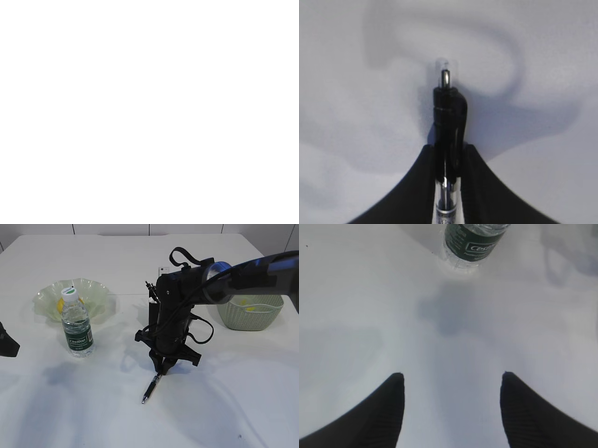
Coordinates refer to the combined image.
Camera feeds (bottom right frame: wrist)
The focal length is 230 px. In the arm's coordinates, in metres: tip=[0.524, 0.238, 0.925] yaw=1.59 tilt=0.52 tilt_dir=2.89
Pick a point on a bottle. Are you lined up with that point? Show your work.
Bottle: pixel (472, 242)
Going straight down, the gripper lands at: (433, 374)
Offset right in the image ≈ 0.025 m
Offset up in the image ≈ 0.115 m
Image right, in the arm's axes = (cos(yaw), sin(yaw)) = (cos(1.59), sin(1.59)) = (-0.019, 1.000)
Image up, in the arm's axes = (-sin(yaw), cos(yaw)) = (-1.000, -0.019)
Move = offset right × image right + offset up × image up = 0.025 × (-0.019, 1.000) + 0.115 × (-1.000, -0.019) = (-0.115, 0.023) m
New position = tip + move = (0.524, 0.238) + (-0.115, 0.023) = (0.409, 0.261) m
Distance to move = √((-0.115)² + 0.023²) = 0.117 m
Lined up (within 0.02 m)? 0.117 ≥ 0.02, so no
